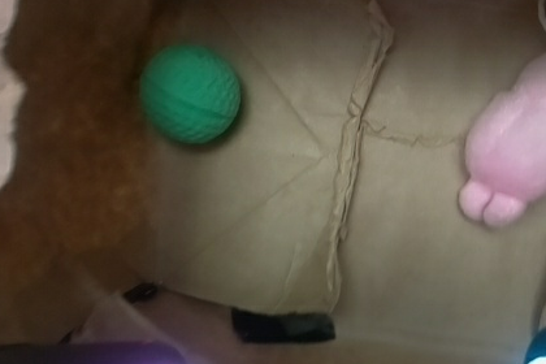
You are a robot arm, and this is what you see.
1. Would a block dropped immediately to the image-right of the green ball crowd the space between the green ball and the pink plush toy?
yes
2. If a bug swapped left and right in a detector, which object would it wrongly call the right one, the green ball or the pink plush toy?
the green ball
